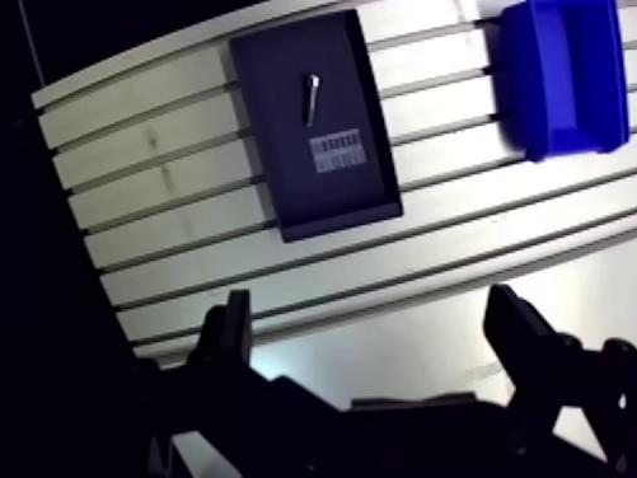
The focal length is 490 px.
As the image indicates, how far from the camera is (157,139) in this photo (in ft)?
1.591

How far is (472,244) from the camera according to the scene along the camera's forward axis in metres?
0.528

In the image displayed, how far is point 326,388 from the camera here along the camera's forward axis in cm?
57.0

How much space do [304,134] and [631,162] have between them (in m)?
0.395

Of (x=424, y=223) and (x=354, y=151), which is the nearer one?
(x=354, y=151)

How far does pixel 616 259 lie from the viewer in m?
0.525

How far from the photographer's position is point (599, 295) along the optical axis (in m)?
0.539

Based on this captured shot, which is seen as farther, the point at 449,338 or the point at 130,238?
the point at 449,338

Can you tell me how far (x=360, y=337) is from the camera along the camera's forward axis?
54.9 cm

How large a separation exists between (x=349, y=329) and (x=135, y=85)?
1.165 feet

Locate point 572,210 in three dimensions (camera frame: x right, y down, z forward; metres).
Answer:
(0.299, -0.034, 0.517)

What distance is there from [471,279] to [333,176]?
0.200m

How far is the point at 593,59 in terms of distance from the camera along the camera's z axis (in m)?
0.435

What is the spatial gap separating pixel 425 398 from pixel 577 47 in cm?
45.3

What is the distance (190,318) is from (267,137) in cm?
22.8

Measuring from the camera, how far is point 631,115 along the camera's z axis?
481 mm

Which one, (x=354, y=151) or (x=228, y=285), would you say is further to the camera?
(x=228, y=285)

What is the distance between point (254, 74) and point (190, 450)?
488 millimetres

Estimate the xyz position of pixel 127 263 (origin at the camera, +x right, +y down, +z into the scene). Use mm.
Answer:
(-219, 28, 532)

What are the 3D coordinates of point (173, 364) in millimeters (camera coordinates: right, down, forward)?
(-176, 154, 565)

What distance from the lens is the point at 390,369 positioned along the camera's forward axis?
1.848ft
